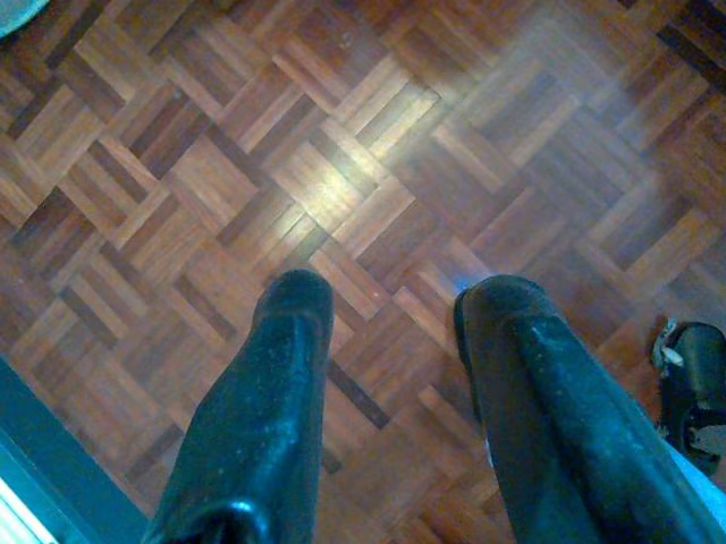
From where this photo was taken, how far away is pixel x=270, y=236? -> Approx. 68.5 cm
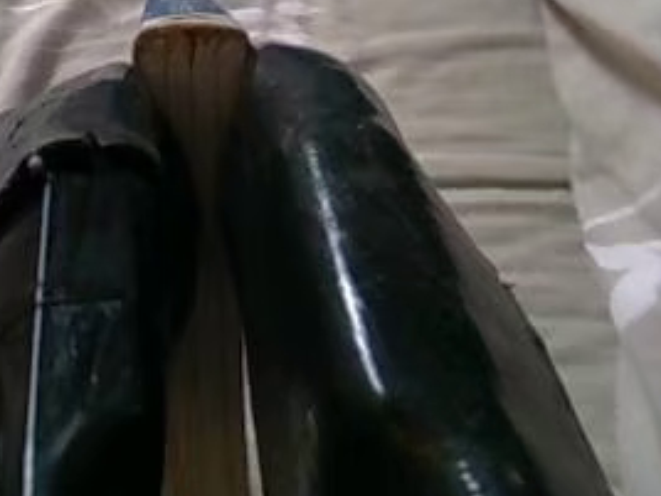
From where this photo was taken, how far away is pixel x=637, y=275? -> Approx. 35.4 cm
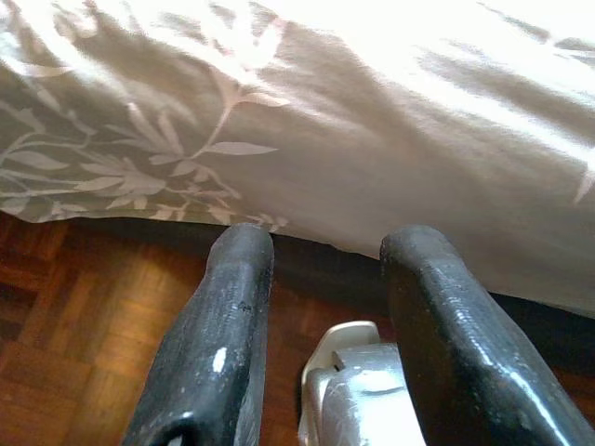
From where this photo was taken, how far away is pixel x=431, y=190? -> Approx. 20.6 cm
